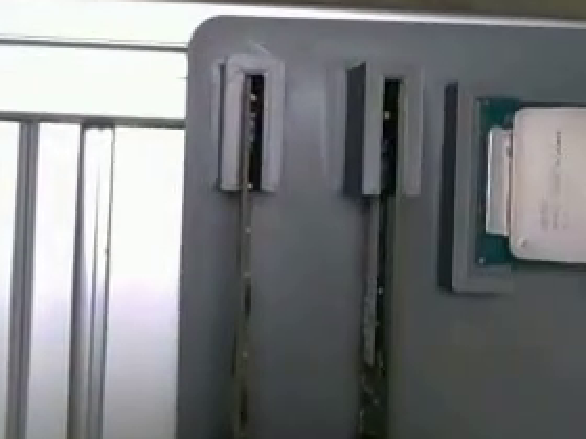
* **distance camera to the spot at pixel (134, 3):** 23.5 cm
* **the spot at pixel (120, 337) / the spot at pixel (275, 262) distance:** 5.0 cm
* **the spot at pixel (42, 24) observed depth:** 23.1 cm
